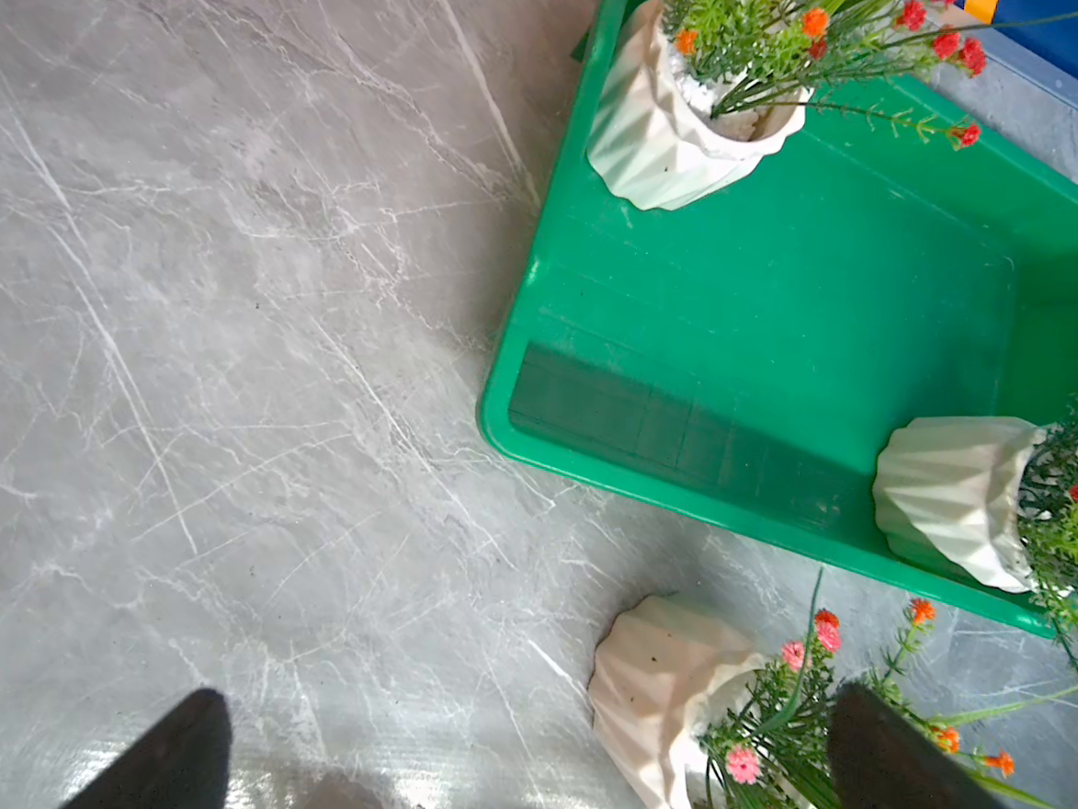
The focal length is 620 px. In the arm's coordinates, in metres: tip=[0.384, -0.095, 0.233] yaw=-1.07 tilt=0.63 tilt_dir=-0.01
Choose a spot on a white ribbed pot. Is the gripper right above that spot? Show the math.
White ribbed pot: pixel (659, 160)
Where the gripper would land: (386, 515)
Gap right in the picture ≈ 0.118 m
Gap up in the picture ≈ 0.158 m
Picture right, in the arm's axes = (cos(yaw), sin(yaw)) = (cos(-1.07), sin(-1.07)) = (0.480, -0.877)
Picture up, in the arm's axes = (-sin(yaw), cos(yaw)) = (0.877, 0.480)
Move = gap right * picture right + gap up * picture up = 0.118 * (0.480, -0.877) + 0.158 * (0.877, 0.480) = (0.195, -0.028) m
Goal = tip + move = (0.384, -0.095) + (0.195, -0.028) = (0.579, -0.123) m
Length of the move = sqrt(0.195^2 + (-0.028)^2) = 0.197 m
Lined up (within 0.02 m)? 0.197 >= 0.02, so no
